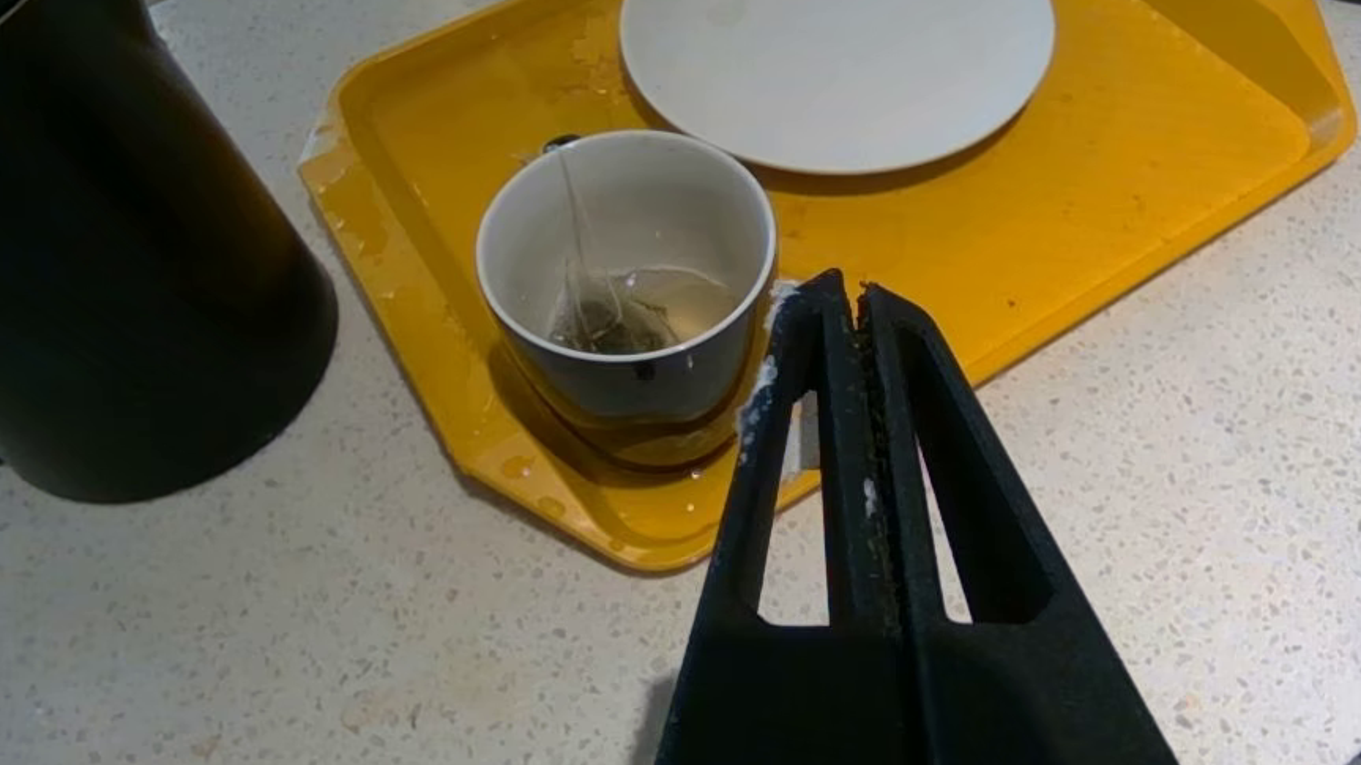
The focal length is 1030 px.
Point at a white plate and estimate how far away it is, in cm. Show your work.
Location: (838, 24)
Edges: (620, 31), (1054, 31)
Size in the image = 1054 − 620 = 434 px
Actual size ≈ 20.2 cm
Depth = focal length × actual size ÷ size in the image = 1030 × 20.2 ÷ 434 = 47.9 cm
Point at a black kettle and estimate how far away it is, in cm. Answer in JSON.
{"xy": [18, 221], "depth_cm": 27.7}
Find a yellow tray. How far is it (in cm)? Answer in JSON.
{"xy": [1188, 115], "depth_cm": 46.8}
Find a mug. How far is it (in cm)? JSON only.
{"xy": [669, 197], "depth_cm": 34.1}
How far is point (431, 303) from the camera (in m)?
0.380
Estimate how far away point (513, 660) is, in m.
0.336
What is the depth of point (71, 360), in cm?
31.5
